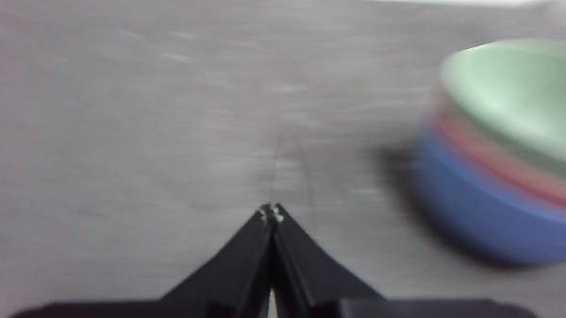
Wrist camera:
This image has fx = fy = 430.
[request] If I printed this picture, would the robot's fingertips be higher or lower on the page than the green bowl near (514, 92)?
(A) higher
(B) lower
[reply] (B)
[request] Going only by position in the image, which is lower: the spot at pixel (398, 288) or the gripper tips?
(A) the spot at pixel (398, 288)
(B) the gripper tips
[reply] (A)
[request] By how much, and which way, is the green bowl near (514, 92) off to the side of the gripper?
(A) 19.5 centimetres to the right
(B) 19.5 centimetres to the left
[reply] (A)
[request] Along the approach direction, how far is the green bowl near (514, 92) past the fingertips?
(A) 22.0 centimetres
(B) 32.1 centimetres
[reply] (A)
